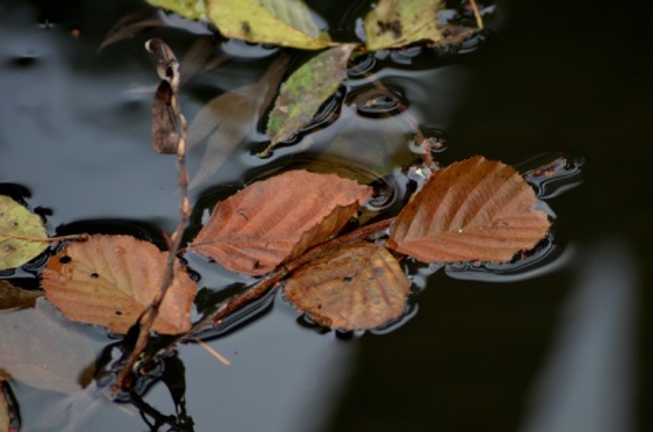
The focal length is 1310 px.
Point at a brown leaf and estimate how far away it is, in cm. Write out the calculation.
Location: (278, 219)
Endpoints: (195, 252), (367, 186)
Span in pixels = √((367 − 195)² + (252 − 186)²) = 184 px
Real span ≈ 7.5 cm
Depth = focal length × real span / span in pixels = 1310 × 7.5 / 184 = 53.4 cm
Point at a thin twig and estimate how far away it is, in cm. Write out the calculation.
Location: (173, 239)
Endpoints: (119, 389), (173, 55)
Span in pixels = √((173 − 119)² + (389 − 55)²) = 338 px
Real span ≈ 12.6 cm
Depth = focal length × real span / span in pixels = 1310 × 12.6 / 338 = 48.8 cm
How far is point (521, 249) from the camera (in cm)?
52.1
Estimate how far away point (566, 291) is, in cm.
52.0
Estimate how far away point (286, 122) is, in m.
0.566
